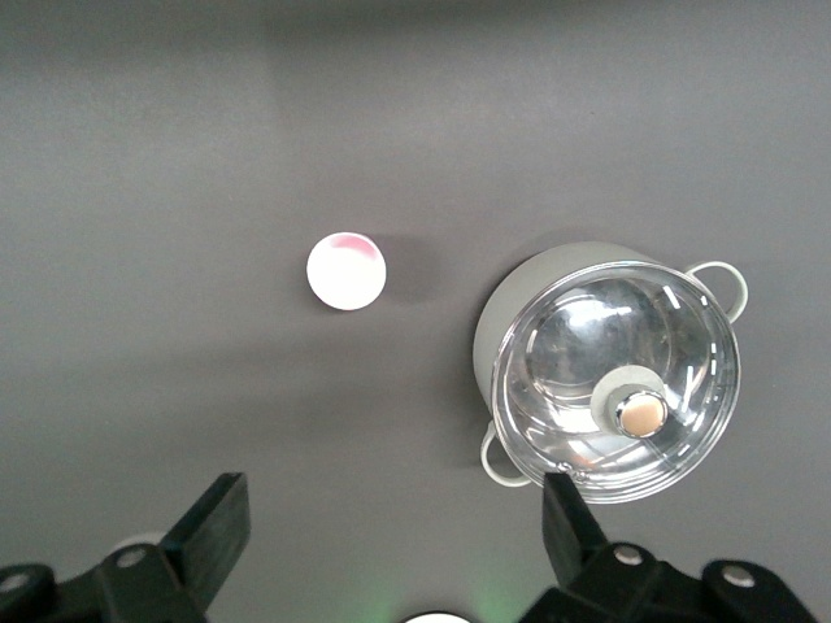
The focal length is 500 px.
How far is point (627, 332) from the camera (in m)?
0.545
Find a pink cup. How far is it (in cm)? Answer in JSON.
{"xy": [344, 270], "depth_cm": 53.6}
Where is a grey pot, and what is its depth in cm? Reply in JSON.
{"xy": [520, 312], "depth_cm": 46.3}
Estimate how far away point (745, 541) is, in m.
0.685
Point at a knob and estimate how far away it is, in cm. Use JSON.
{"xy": [631, 406], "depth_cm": 41.9}
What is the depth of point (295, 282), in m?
0.579
